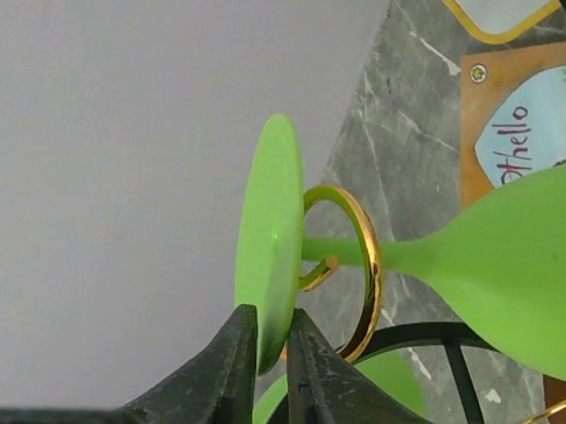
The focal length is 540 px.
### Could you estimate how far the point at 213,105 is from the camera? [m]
0.448 m

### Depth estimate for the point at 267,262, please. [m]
0.151 m

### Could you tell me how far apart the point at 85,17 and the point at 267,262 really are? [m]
0.278 m

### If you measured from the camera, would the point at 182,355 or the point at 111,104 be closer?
The point at 111,104

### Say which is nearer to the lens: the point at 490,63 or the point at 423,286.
The point at 490,63

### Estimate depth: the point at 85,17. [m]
0.355 m

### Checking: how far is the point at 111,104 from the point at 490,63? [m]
0.272 m

